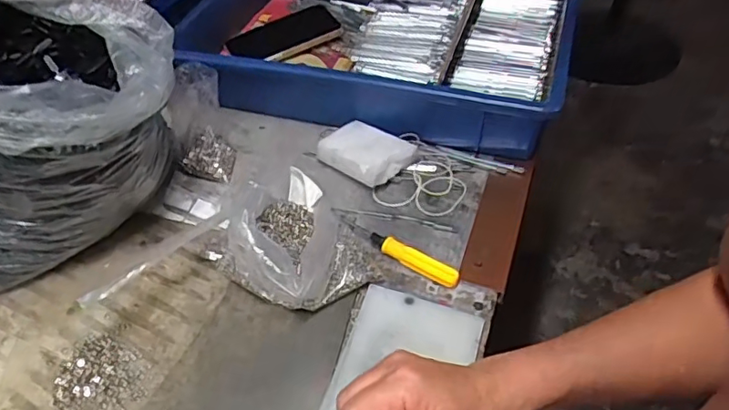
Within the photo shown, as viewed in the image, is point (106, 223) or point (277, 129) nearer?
point (106, 223)

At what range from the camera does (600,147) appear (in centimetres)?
147.7

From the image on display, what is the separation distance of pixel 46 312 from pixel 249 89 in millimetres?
296

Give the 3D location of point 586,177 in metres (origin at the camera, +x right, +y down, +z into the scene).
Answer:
(0.516, -0.065, 1.345)

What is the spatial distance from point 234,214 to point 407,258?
149mm

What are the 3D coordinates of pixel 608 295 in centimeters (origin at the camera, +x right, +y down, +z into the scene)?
(49.0, 18.3, 116.8)

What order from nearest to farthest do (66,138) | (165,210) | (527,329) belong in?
(66,138)
(165,210)
(527,329)

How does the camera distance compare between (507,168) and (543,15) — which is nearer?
(507,168)

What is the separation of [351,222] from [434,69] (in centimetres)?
22.8

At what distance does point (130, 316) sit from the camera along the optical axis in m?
0.444

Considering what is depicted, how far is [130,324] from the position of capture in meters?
0.438

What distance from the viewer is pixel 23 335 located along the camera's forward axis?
432 mm

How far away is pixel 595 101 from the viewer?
1520 mm

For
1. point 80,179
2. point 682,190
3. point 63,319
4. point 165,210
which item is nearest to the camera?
point 80,179

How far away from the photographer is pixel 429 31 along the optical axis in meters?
0.633

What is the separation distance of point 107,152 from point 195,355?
0.550 ft

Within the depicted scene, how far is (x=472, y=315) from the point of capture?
43.4 cm

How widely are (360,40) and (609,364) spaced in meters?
0.449

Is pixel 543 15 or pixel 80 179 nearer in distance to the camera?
pixel 80 179

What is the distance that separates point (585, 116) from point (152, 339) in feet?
4.422

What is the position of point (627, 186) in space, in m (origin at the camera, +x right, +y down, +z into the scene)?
(0.600, -0.043, 1.326)

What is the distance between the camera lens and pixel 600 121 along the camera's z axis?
150.7 centimetres

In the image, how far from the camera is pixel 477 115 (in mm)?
528
